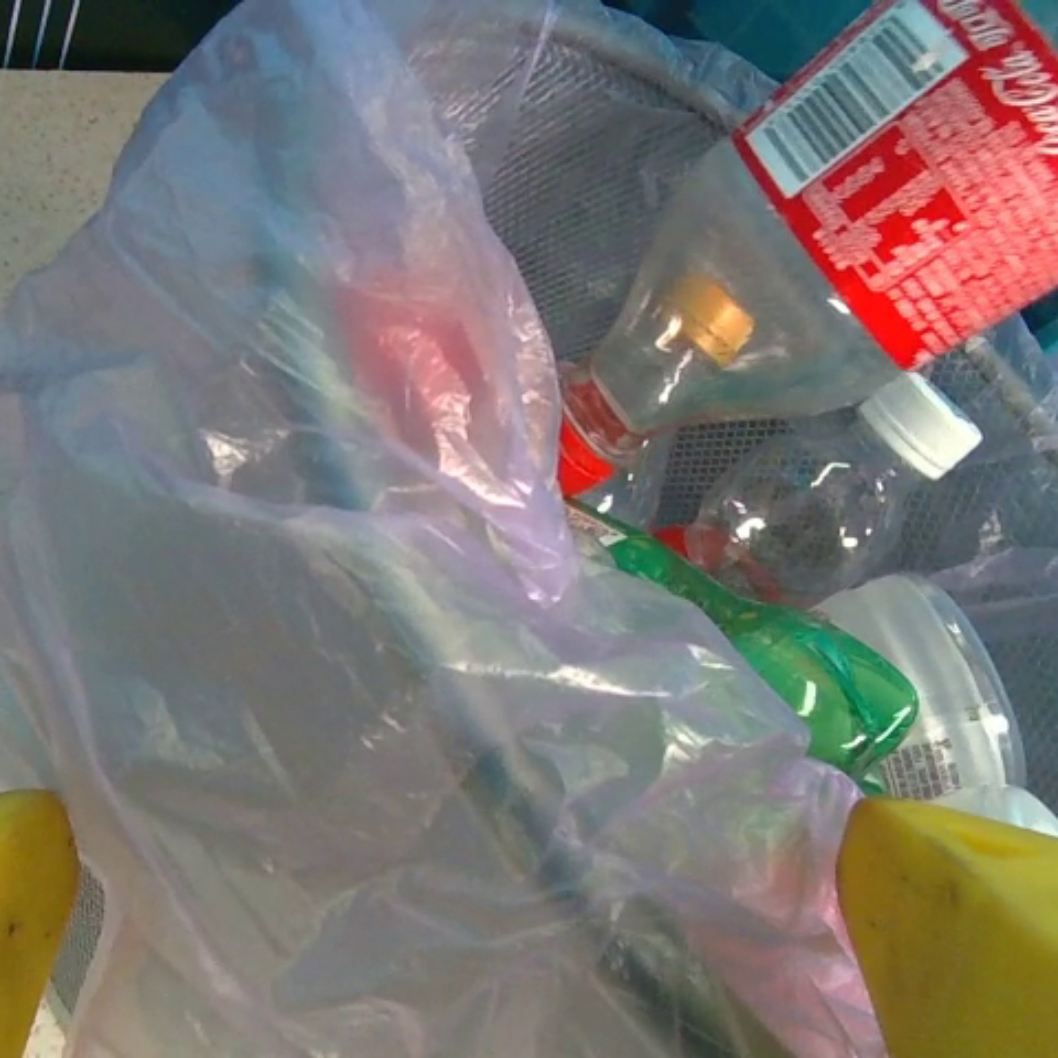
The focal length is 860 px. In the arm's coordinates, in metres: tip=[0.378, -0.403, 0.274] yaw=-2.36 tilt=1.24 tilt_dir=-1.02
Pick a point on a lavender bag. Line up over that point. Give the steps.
Lavender bag: pixel (331, 549)
Spot straight below the gripper: (452, 842)
Offset right in the picture ≈ -0.026 m
Offset up in the picture ≈ 0.018 m
Picture right, in the arm's axes = (cos(yaw), sin(yaw)) = (cos(-2.36), sin(-2.36)) = (-0.710, -0.704)
Picture up, in the arm's axes = (-sin(yaw), cos(yaw)) = (0.704, -0.710)
Move = offset right × picture right + offset up × picture up = -0.026 × (-0.710, -0.704) + 0.018 × (0.704, -0.710) = (0.031, 0.006) m
Target = tip + move = (0.378, -0.403) + (0.031, 0.006) = (0.409, -0.397) m
Length of the move = √(0.031² + 0.006²) = 0.032 m
Already lined up (within 0.02 m)? 0.032 ≥ 0.02, so no
